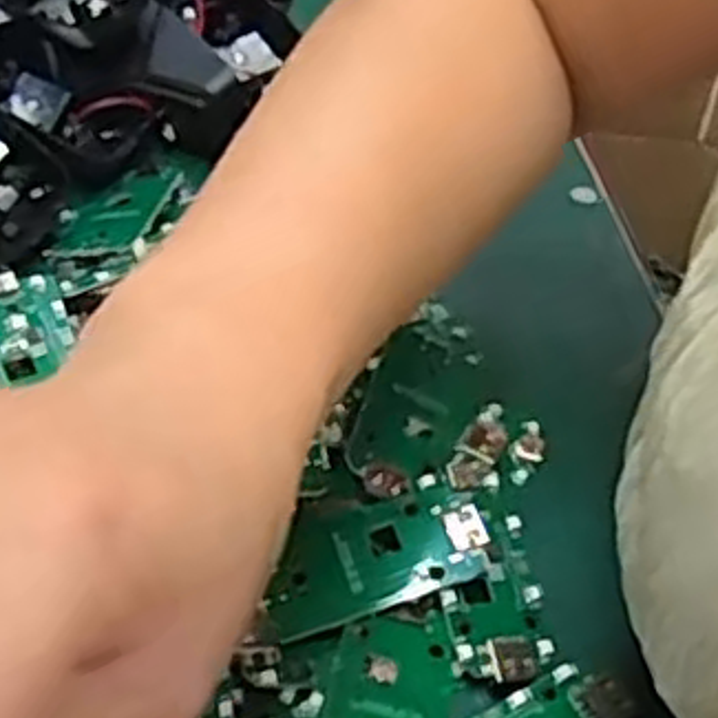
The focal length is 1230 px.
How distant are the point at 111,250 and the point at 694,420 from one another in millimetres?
253

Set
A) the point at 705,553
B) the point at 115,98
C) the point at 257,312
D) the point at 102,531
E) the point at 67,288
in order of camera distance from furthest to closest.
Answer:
the point at 115,98
the point at 67,288
the point at 257,312
the point at 705,553
the point at 102,531

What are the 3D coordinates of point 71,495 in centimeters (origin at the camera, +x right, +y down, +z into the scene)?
(-3.9, 1.9, 16.9)

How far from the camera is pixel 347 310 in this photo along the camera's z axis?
0.833ft

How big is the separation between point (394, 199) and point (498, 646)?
0.127 meters

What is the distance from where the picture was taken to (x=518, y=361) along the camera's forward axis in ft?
1.363

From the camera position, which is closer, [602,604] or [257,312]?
[257,312]

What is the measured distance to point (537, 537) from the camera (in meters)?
0.357

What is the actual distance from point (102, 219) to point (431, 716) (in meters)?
0.216

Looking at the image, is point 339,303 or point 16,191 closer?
point 339,303

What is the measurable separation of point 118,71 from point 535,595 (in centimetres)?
26.0

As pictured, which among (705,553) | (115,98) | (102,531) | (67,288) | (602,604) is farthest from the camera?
(115,98)

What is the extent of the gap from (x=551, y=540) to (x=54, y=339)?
16.5 centimetres

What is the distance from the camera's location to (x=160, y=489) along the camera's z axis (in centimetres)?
18.2

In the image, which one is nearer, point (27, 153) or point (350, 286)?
point (350, 286)

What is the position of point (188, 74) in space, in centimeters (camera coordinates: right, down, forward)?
(-6.6, -11.0, 47.4)

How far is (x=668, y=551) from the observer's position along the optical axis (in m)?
0.221

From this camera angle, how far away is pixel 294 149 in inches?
10.90

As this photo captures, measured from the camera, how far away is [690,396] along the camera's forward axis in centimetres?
21.4

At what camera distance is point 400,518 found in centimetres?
34.2

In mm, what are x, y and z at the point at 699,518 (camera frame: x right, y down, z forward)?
(58, 27, 212)

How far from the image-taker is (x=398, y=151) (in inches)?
10.95

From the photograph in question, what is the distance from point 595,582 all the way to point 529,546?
2.1 cm
